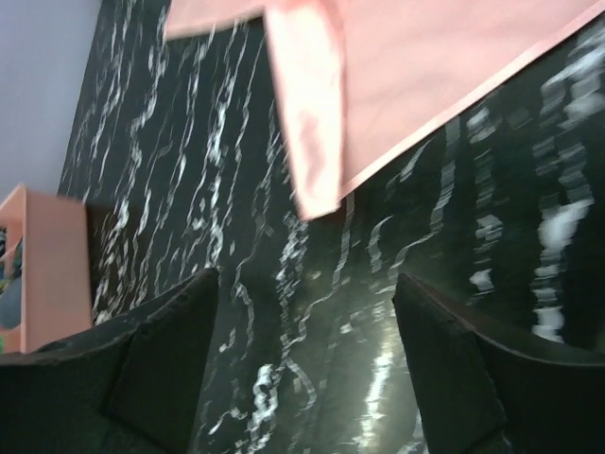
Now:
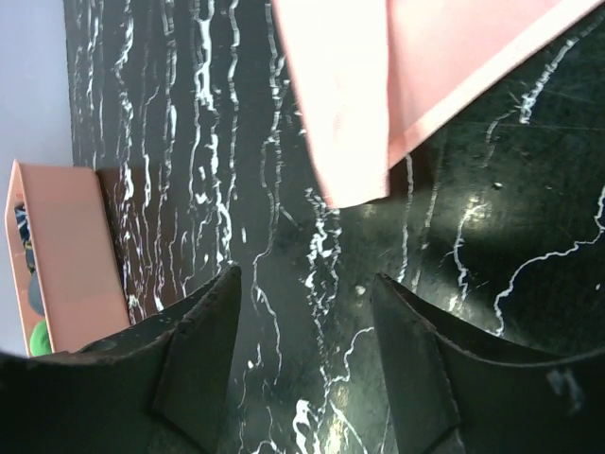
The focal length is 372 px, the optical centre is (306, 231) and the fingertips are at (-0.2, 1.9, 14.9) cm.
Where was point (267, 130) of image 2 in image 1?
[261, 179]
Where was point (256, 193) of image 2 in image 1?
[246, 219]
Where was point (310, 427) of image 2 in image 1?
[268, 386]
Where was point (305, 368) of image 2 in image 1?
[270, 340]
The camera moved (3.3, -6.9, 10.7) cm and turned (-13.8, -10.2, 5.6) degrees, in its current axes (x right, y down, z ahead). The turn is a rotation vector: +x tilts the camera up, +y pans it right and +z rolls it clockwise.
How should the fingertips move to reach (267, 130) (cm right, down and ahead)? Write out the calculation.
Match in image 1: (261, 179)
Lens distortion: small
Without the rotation = (261, 179) rotated by (13.8, 10.2, -5.6) degrees = (317, 85)
Parallax in x = 317 − 267 = 50 px
Pixels from centre = 317 − 306 = 11 px
Depth = (focal length × move right − pixels from centre × move ahead) ÷ parallax = (372 × 3.3 − 11 × 10.7) ÷ 50 = (1227.6 − 117.7) ÷ 50 = 1109.9 ÷ 50 = 22.2 cm
Right of the camera = (x − centre x) × depth ÷ focal length = (267 − 306) × 22.2 ÷ 372 = -2.3 cm
Down from the camera = (y − centre y) × depth ÷ focal length = (130 − 231) × 22.2 ÷ 372 = -6.0 cm
Offset = (right, down, depth) − fingertips = (-2.3, -6.0, 22.2) − (-0.2, 1.9, 14.9) = (-2.1, -7.9, 7.3) cm
Would closing now pinch that exact spot? no
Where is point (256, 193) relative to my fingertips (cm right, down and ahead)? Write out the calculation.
Match in image 1: (246, 219)
Lens distortion: small
Without the rotation = (246, 219) rotated by (13.8, 10.2, -5.6) degrees = (307, 130)
Parallax in y = 130 − 193 = -63 px
Pixels from centre = 130 − 231 = -101 px
Depth = (focal length × move down − pixels from centre × move ahead) ÷ parallax = (372 × (-6.9) − (-101) × 10.7) ÷ (-63) = (-2566.8 − (-1080.7)) ÷ (-63) = -1486.1 ÷ (-63) = 23.6 cm
Right of the camera = (x − centre x) × depth ÷ focal length = (256 − 306) × 23.6 ÷ 372 = -3.2 cm
Down from the camera = (y − centre y) × depth ÷ focal length = (193 − 231) × 23.6 ÷ 372 = -2.4 cm
Offset = (right, down, depth) − fingertips = (-3.2, -2.4, 23.6) − (-0.2, 1.9, 14.9) = (-3.0, -4.3, 8.7) cm
Would closing now pinch that exact spot? no
